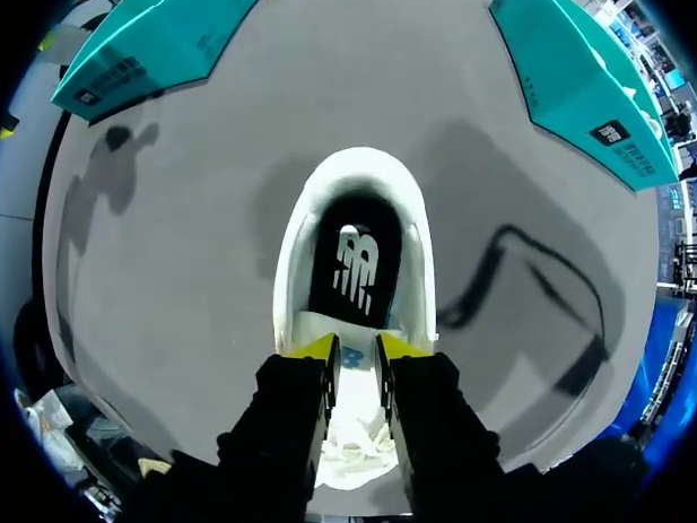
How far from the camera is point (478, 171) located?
198mm

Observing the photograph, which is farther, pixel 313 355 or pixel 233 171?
pixel 233 171

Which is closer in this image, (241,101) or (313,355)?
(313,355)

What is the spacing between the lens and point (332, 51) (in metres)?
0.194

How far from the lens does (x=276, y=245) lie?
202 millimetres

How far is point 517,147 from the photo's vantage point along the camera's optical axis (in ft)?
0.642

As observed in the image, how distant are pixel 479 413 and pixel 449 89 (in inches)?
14.49

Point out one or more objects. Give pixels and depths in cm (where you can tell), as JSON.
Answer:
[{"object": "thin dark cable", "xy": [563, 261]}, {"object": "lid", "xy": [578, 79]}, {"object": "white shoe tongue", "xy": [353, 378]}, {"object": "black insole", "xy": [355, 264], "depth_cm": 15.8}]

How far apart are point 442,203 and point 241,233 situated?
184 mm

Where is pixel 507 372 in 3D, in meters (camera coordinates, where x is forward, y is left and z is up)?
(0.204, -0.176, -0.128)

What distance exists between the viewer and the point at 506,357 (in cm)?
20.3

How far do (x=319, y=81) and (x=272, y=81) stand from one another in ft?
0.172

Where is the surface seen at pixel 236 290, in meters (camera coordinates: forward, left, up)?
(0.203, 0.103, -0.028)

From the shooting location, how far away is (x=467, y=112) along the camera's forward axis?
0.195 metres

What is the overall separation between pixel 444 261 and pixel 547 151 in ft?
0.678

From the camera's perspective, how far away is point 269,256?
0.202 metres

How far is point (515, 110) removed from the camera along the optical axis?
19.4 centimetres
